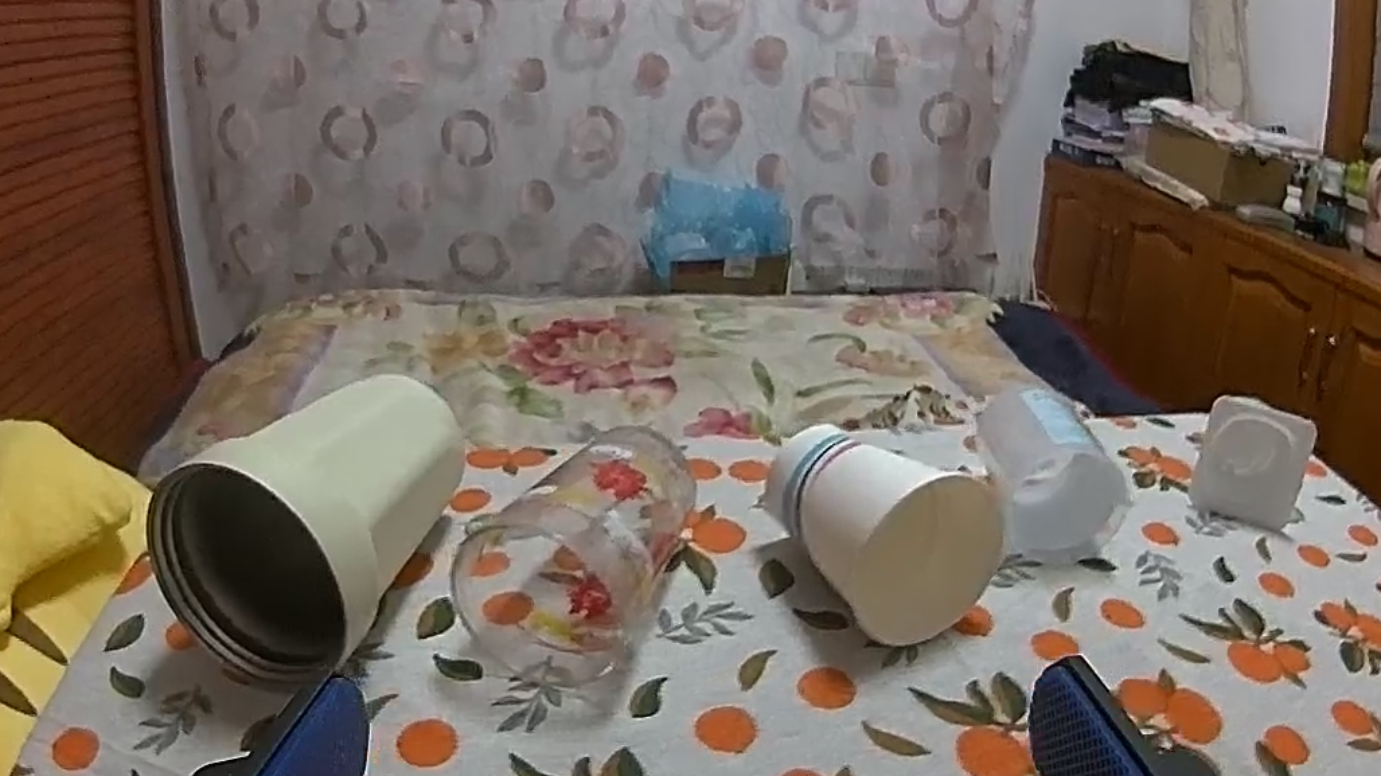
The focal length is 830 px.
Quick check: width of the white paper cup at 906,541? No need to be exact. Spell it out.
fifty-nine millimetres
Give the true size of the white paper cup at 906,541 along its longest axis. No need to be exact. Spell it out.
ninety-seven millimetres
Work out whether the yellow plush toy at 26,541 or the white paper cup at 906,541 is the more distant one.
the yellow plush toy
